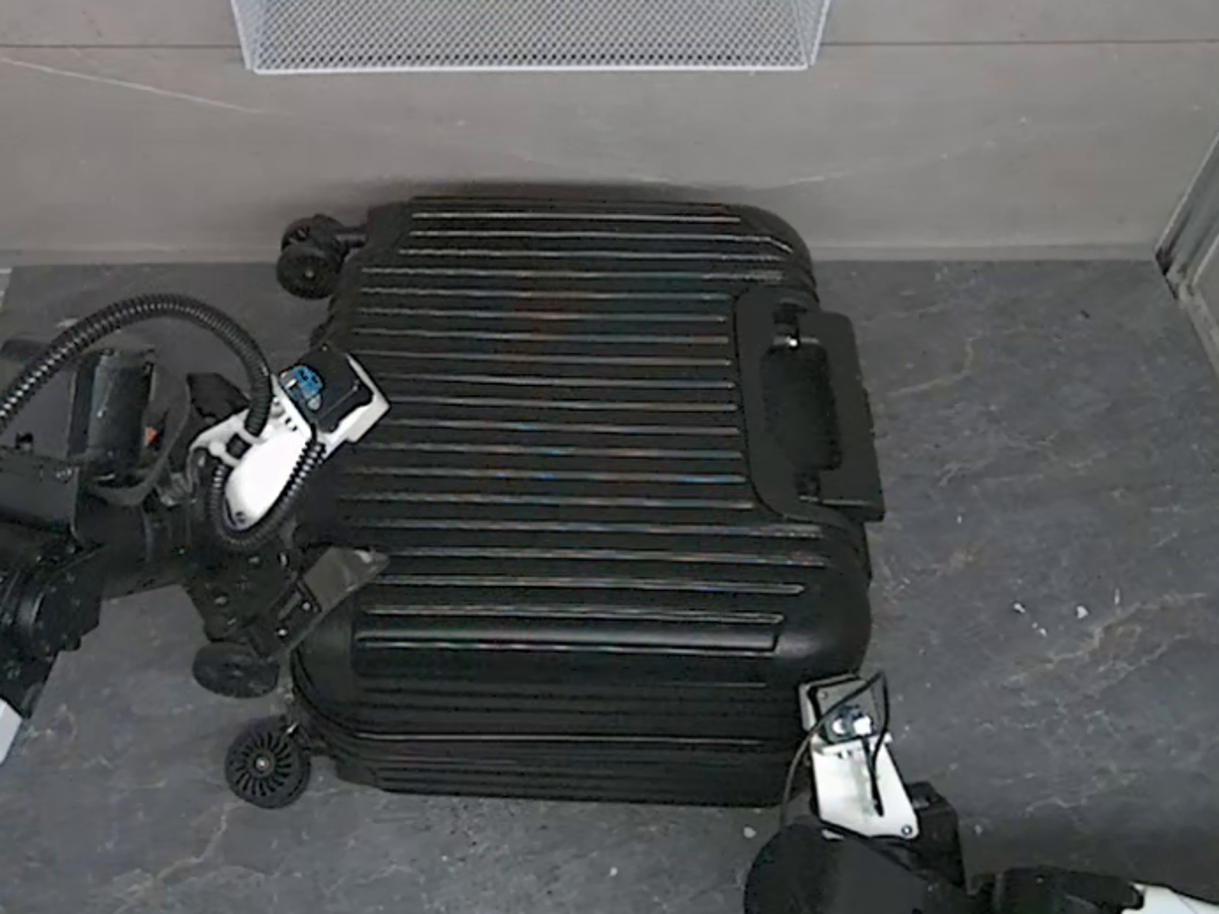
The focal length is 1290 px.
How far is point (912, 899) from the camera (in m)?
0.60
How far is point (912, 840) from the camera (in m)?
0.72
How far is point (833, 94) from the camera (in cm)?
113.4
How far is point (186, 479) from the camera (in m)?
0.59
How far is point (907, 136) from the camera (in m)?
1.17
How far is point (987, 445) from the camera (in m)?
1.10
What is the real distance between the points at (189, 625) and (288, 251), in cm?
41.3
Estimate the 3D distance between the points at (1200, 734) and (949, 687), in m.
0.18
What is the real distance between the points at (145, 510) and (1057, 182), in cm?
95.2
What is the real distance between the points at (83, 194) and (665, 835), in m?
0.78
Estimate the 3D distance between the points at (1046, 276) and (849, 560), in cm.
56.8
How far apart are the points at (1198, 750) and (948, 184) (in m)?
0.53
